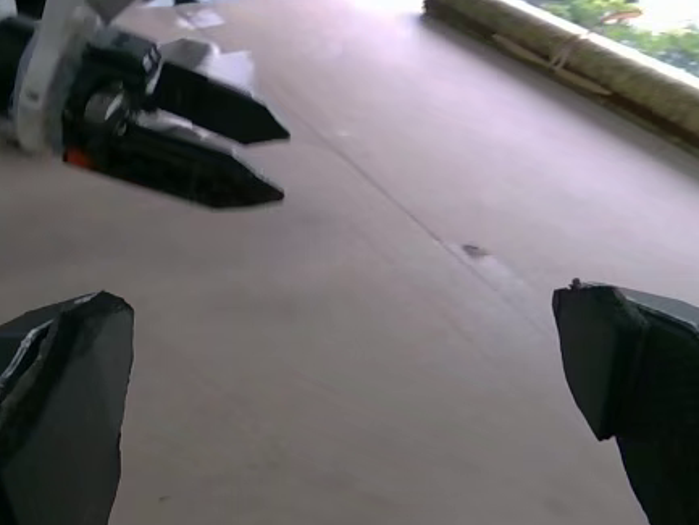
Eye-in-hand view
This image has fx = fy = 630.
Input: Is the point at [530, 125] nearer to the camera than the point at [667, 390], or the other way round?
Output: point at [667, 390]
Input: which of the point at [456, 162] and the point at [301, 466] does the camera see from farther away
Output: point at [456, 162]
Input: Give the depth of the point at [60, 331] relative to the camera. Measure in cm.
Output: 7.5
Input: Camera-to-point at [322, 475] range in cm?
Output: 23.4
Input: Quick check: how far is the point at [301, 466] from the point at [667, 390] in cm?
Output: 17.6
Input: What's the 3D distance the point at [601, 168] to the point at [530, 125] in cm?
Output: 6.4
